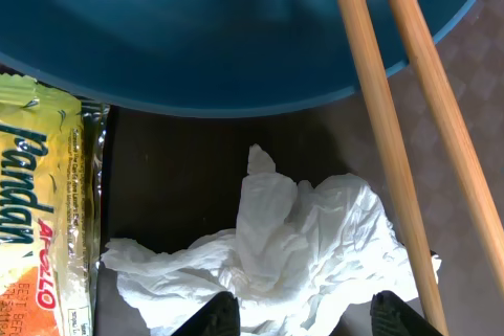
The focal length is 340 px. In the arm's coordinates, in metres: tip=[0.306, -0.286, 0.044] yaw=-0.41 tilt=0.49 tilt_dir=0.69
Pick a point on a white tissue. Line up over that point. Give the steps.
White tissue: pixel (310, 256)
Spot straight below the gripper: (287, 290)
Error right in the picture ≈ 0.008 m
Error up in the picture ≈ 0.010 m
Picture right, in the arm's axes = (cos(yaw), sin(yaw)) = (cos(-0.41), sin(-0.41)) = (0.917, -0.399)
Picture up, in the arm's axes = (-sin(yaw), cos(yaw)) = (0.399, 0.917)
Move = error right × picture right + error up × picture up = 0.008 × (0.917, -0.399) + 0.010 × (0.399, 0.917) = (0.011, 0.006) m
New position = tip + move = (0.306, -0.286) + (0.011, 0.006) = (0.317, -0.280) m
Distance to move = √(0.011² + 0.006²) = 0.013 m
Already lined up (within 0.02 m)? 0.013 < 0.02, so yes
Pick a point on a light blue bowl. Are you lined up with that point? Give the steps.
Light blue bowl: pixel (184, 58)
Spot straight below the gripper: (287, 290)
Error right in the picture ≈ -0.035 m
Error up in the picture ≈ 0.081 m
Picture right, in the arm's axes = (cos(yaw), sin(yaw)) = (cos(-0.41), sin(-0.41)) = (0.917, -0.399)
Picture up, in the arm's axes = (-sin(yaw), cos(yaw)) = (0.399, 0.917)
Move = error right × picture right + error up × picture up = -0.035 × (0.917, -0.399) + 0.081 × (0.399, 0.917) = (0.000, 0.088) m
New position = tip + move = (0.306, -0.286) + (0.000, 0.088) = (0.306, -0.198) m
Distance to move = √(0.000² + 0.088²) = 0.088 m
Lined up (within 0.02 m)? 0.088 ≥ 0.02, so no
